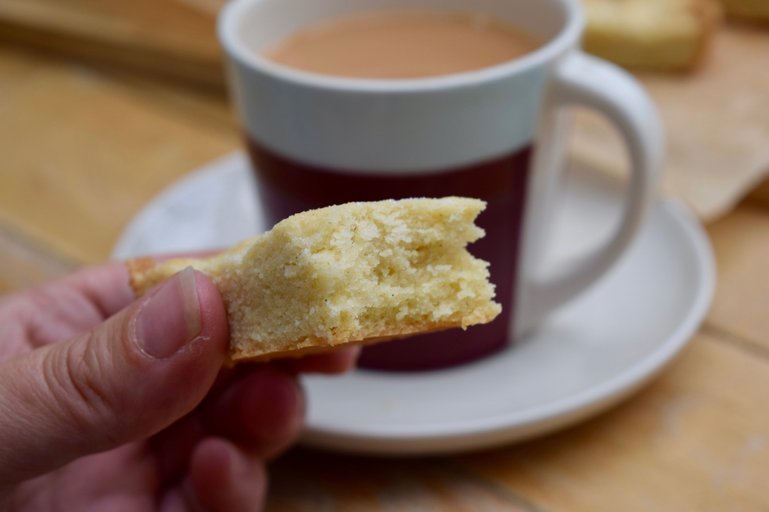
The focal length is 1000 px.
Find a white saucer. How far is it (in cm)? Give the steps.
Location: (505, 379)
Endpoints: (113, 254), (685, 342)
Span in pixels = √((685 - 113)² + (342 - 254)²) = 579 px
True span ≈ 14.9 cm
Distance = focal length · true span / span in pixels = 1000 · 14.9 / 579 = 25.7 cm
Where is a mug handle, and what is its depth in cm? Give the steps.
Location: (642, 154)
Endpoints: (578, 293), (621, 69)
Span in pixels = √((621 - 578)² + (293 - 69)²) = 228 px
True span ≈ 5.3 cm
Distance = focal length · true span / span in pixels = 1000 · 5.3 / 228 = 23.2 cm
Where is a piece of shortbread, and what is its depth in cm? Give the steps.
Location: (346, 278)
Endpoints: (137, 296), (484, 262)
Span in pixels = √((484 - 137)² + (296 - 262)²) = 349 px
True span ≈ 6.1 cm
Distance = focal length · true span / span in pixels = 1000 · 6.1 / 349 = 17.5 cm
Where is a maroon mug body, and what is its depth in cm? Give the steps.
Location: (462, 181)
Endpoints: (251, 142), (512, 291)
Span in pixels = √((512 - 251)² + (291 - 142)²) = 301 px
True span ≈ 7.2 cm
Distance = focal length · true span / span in pixels = 1000 · 7.2 / 301 = 23.9 cm
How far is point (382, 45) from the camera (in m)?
0.263
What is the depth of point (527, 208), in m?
0.245
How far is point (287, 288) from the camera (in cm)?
17.2
